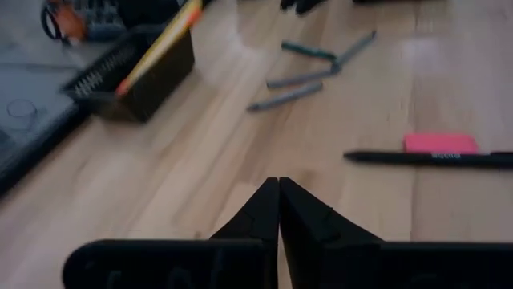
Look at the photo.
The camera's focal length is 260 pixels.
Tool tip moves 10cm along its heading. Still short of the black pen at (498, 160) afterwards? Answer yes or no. No
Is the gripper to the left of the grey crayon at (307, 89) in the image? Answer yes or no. Yes
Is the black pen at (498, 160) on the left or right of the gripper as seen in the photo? To reach the black pen at (498, 160), the hand has to go right.
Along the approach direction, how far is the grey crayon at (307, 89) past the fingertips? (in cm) Projected onto the approach axis, the distance from the fingertips to the grey crayon at (307, 89) comes to 19.4cm.
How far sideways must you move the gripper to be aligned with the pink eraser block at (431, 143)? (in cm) Relative to the jaws, the side-to-side position of the pink eraser block at (431, 143) is 12.7cm to the right.
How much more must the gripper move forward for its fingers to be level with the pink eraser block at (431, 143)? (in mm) Moving straight along its axis, the tool tip reaches the level of the pink eraser block at (431, 143) after 97mm.
